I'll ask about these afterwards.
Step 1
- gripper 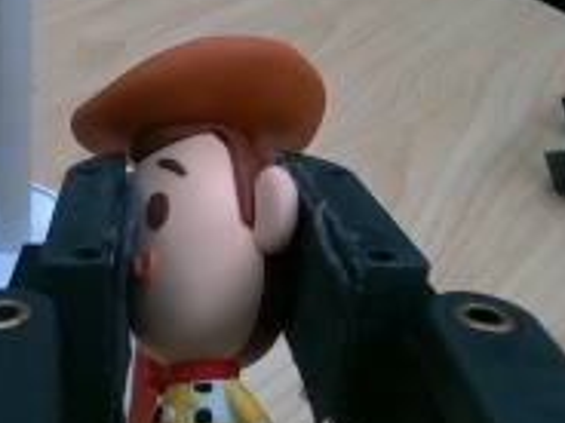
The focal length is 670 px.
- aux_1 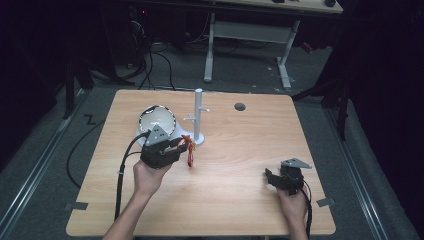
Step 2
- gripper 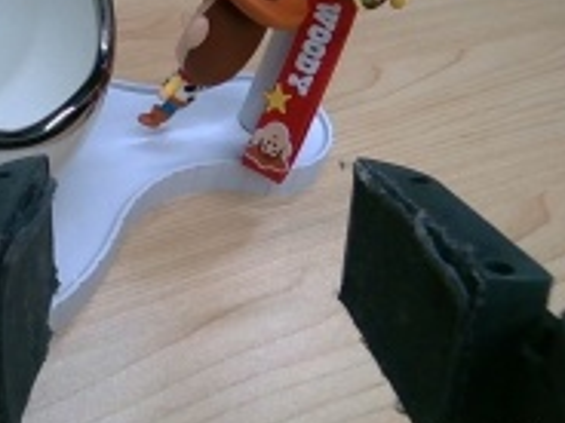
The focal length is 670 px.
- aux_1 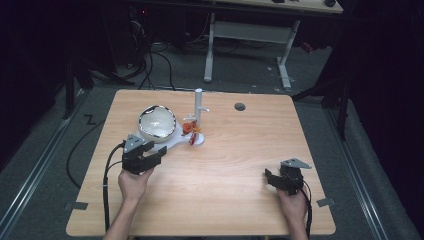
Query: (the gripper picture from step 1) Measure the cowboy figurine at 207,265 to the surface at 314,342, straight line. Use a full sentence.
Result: From the cowboy figurine at 207,265 to the surface at 314,342 it is 0.017 metres.
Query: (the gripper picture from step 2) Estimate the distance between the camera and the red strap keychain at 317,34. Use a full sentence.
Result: The depth of the red strap keychain at 317,34 is 0.226 metres.
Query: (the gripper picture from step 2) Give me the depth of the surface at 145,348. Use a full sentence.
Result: From the lens, the surface at 145,348 is about 0.206 metres away.
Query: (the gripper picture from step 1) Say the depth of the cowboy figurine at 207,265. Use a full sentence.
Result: In camera coordinates, the cowboy figurine at 207,265 has a depth of 0.092 metres.
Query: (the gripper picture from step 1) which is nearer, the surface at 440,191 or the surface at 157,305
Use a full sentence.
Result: Out of the surface at 440,191 and the surface at 157,305, closest to the camera is the surface at 157,305.
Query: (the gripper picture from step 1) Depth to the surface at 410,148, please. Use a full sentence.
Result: The surface at 410,148 appears at a camera distance of 0.385 metres.
